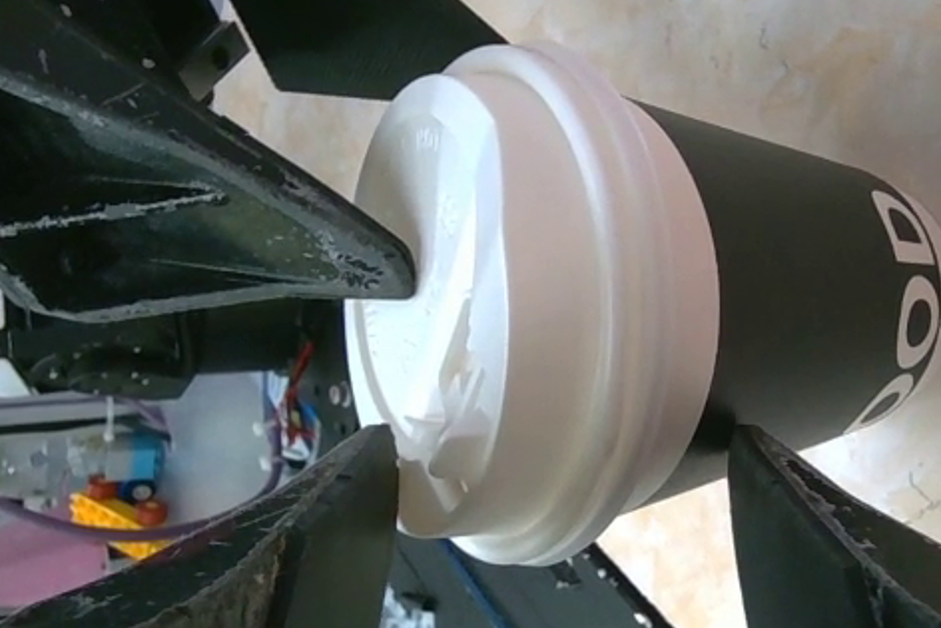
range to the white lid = 12.3 centimeters
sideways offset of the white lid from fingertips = left 0.4 centimeters
